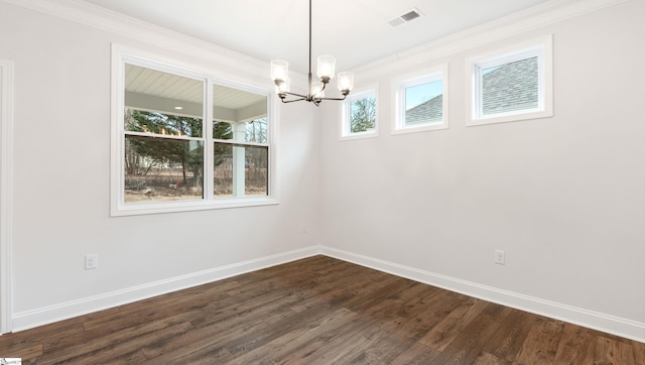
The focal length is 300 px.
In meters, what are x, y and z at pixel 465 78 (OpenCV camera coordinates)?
(1.57, -1.15, 3.26)

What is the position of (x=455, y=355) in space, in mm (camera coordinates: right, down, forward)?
(956, 1247, 2141)

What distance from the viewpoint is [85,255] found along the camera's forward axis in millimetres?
2768

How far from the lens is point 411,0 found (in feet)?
8.64

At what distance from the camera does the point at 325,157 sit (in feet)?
15.7

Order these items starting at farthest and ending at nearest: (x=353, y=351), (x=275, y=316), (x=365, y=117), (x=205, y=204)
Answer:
(x=365, y=117)
(x=205, y=204)
(x=275, y=316)
(x=353, y=351)

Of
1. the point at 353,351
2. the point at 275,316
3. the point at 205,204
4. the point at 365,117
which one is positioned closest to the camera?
the point at 353,351

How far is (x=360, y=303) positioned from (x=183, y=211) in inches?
86.8

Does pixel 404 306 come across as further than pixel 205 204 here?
No

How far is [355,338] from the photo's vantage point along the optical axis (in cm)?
237

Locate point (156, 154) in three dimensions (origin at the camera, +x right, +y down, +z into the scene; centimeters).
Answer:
(-185, -31, 331)

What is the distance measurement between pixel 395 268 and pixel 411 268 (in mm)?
231

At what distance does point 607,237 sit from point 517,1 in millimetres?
2175

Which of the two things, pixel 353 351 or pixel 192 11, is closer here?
pixel 353 351

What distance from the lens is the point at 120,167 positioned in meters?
2.97

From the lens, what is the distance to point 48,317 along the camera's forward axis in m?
2.57

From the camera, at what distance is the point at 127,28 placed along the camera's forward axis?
2.96 meters

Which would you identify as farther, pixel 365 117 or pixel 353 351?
pixel 365 117

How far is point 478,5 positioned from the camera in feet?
8.91

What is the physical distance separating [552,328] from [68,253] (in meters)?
4.30

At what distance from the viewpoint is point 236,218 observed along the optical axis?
3.85 meters

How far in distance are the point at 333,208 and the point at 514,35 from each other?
121 inches

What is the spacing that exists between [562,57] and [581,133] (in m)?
0.71
